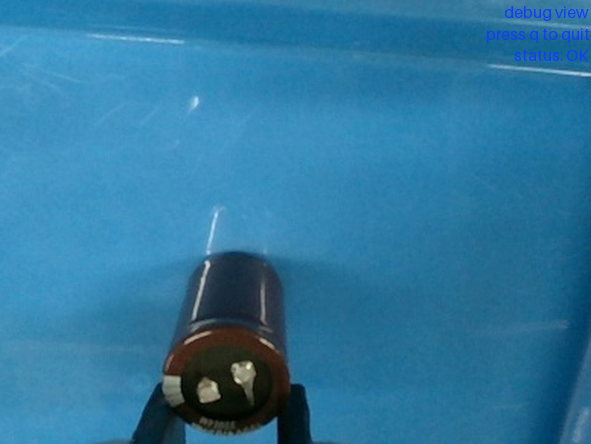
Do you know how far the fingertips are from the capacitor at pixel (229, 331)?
around 0.047 m
